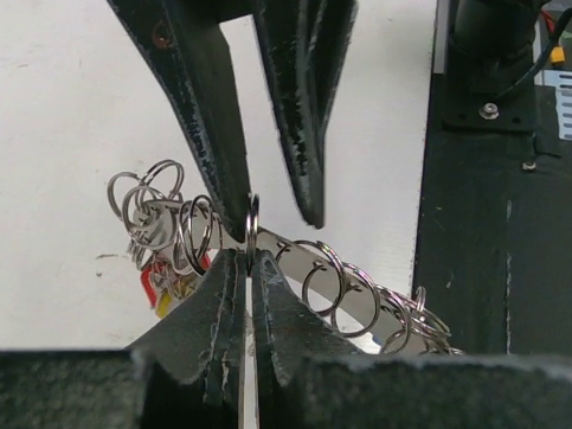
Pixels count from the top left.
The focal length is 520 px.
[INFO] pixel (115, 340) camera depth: 367 mm
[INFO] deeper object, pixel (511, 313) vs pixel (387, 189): pixel (387, 189)
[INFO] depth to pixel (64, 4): 554 mm
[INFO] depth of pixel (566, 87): 428 mm
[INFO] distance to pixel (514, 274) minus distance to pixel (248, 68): -122 mm
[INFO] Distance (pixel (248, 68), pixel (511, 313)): 304 mm
